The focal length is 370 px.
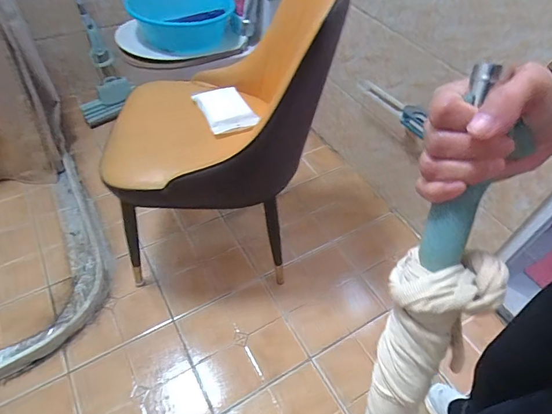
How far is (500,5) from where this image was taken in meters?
0.863

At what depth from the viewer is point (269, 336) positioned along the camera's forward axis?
3.647 ft

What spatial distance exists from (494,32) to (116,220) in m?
1.266

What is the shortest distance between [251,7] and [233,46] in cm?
14.7

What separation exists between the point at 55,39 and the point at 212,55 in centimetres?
59.4

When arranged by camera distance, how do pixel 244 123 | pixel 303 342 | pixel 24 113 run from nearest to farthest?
pixel 244 123 < pixel 303 342 < pixel 24 113

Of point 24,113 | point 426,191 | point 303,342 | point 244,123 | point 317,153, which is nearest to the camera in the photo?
point 426,191

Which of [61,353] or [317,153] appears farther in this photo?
[317,153]

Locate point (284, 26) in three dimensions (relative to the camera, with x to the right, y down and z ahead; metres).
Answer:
(0.022, -0.434, 0.886)

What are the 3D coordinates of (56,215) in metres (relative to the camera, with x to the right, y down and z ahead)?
(-0.798, 0.031, 1.338)

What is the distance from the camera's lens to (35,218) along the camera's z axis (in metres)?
1.289

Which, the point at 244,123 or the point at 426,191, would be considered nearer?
the point at 426,191

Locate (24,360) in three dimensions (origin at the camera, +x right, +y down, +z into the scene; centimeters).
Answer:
(-68.0, 41.4, 99.4)

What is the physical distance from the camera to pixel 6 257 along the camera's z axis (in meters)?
1.206

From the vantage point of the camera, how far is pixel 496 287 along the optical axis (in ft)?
0.820

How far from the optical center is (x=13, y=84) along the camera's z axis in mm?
1148

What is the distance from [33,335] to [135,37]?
0.971 meters

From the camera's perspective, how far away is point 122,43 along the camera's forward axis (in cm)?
124.4

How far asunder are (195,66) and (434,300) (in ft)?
4.025

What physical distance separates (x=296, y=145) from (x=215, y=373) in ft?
2.243

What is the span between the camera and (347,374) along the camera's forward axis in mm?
1054

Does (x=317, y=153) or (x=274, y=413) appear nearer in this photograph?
(x=274, y=413)

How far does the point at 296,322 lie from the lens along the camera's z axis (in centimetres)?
113.3
